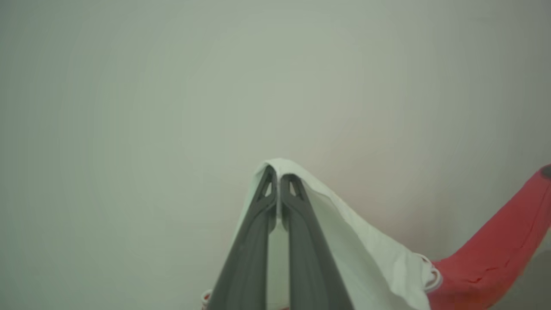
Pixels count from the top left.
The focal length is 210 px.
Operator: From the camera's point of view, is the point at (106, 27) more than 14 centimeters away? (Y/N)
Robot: Y
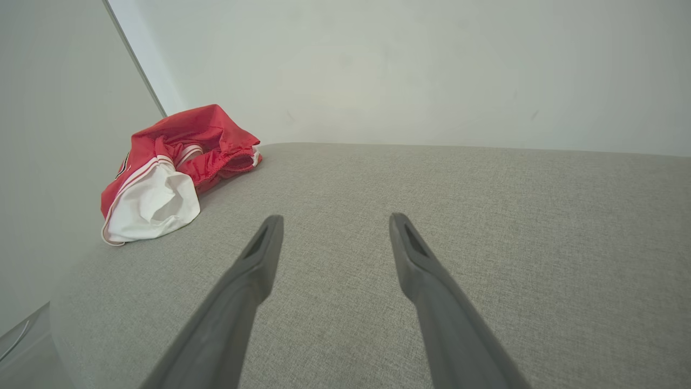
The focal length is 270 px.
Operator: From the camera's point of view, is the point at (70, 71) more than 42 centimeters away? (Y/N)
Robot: Y
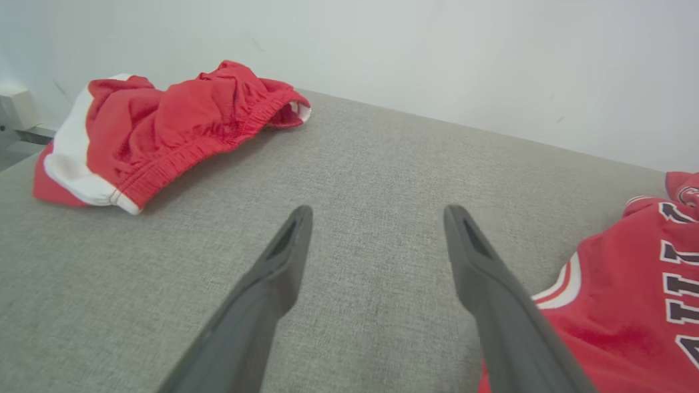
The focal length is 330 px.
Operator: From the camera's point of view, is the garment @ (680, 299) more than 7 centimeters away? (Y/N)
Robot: Y
